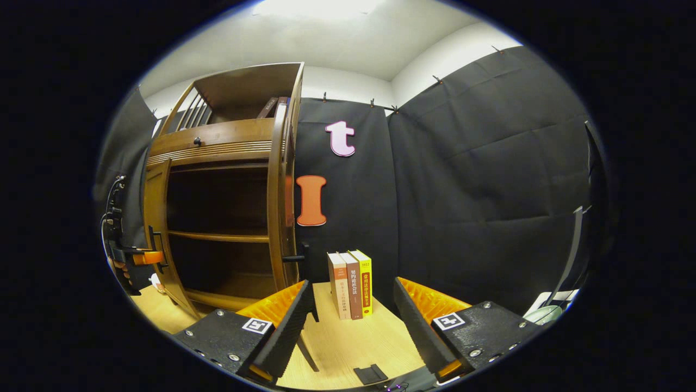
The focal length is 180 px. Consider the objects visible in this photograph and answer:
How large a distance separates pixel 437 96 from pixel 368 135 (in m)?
0.616

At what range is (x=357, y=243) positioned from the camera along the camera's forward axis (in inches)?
43.48

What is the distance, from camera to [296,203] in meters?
1.006

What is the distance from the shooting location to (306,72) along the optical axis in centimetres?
178.3

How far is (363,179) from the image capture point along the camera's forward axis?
1.159 meters

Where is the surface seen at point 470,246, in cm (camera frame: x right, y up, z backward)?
(57.9, -25.1, -66.0)

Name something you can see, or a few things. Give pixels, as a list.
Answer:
- light wooden table (348, 343)

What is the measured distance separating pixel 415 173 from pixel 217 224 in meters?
1.226

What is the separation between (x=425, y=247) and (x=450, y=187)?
0.437 m

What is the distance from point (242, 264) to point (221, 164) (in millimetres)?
672

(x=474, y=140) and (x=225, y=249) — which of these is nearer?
(x=474, y=140)

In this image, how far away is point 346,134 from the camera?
115.9cm

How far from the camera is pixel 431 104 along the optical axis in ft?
2.960

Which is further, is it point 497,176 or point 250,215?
point 250,215

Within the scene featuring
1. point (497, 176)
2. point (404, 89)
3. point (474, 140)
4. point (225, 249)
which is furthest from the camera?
point (404, 89)

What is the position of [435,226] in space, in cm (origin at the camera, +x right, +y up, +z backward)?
(49.0, -17.2, -89.4)

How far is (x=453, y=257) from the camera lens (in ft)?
2.449

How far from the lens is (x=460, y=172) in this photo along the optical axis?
0.747 metres
